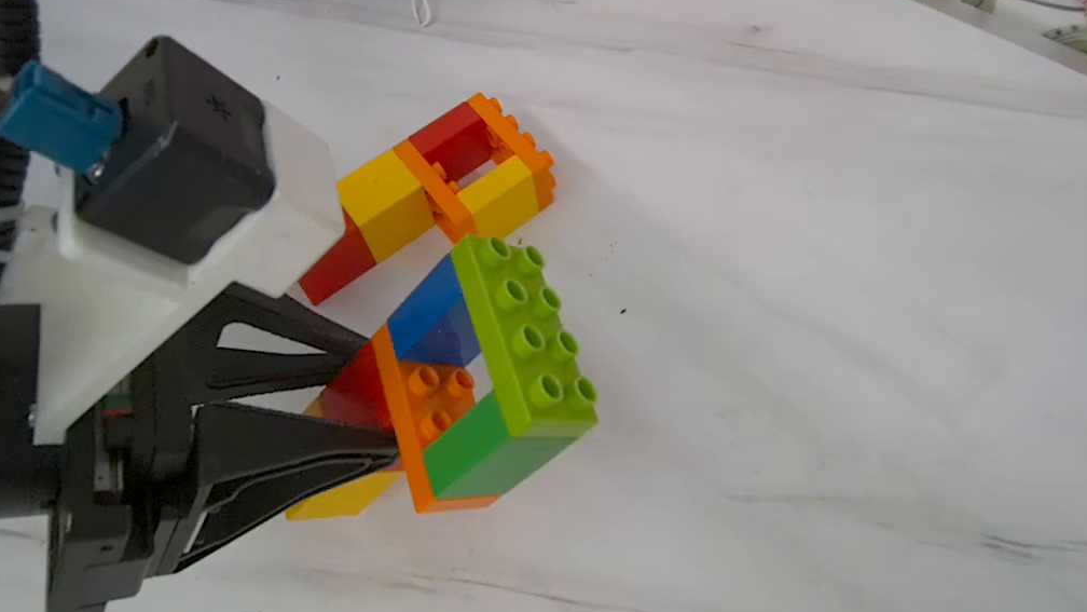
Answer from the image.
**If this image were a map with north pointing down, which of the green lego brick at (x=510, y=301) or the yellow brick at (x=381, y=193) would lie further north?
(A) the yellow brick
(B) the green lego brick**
(B)

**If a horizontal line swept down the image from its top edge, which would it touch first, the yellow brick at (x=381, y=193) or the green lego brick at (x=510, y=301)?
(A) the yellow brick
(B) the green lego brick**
(A)

